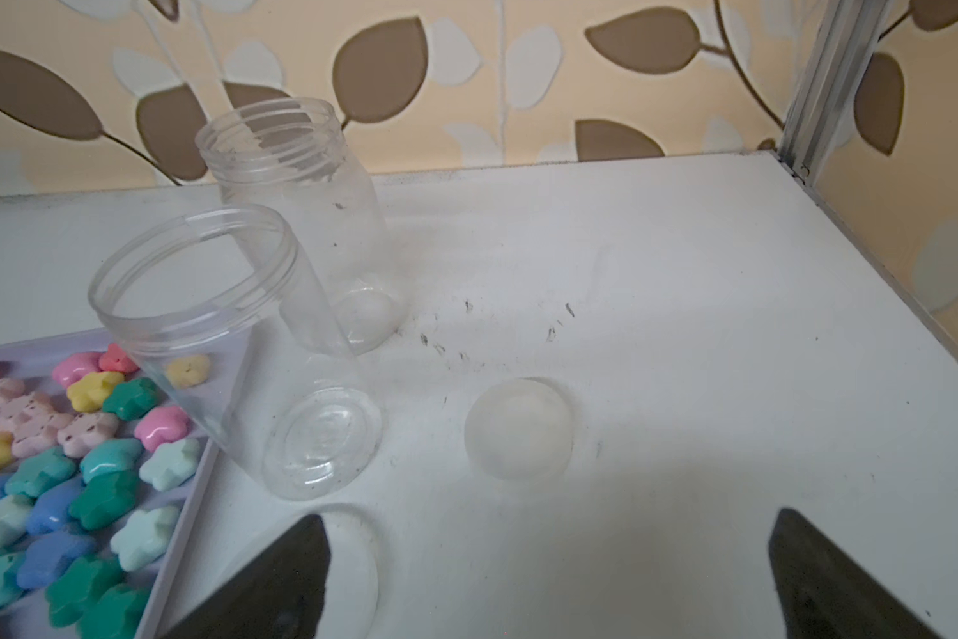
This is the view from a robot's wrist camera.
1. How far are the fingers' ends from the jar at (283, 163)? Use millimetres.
Approximately 208 mm
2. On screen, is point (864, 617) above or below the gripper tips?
Below
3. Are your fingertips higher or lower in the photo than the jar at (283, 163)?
Lower
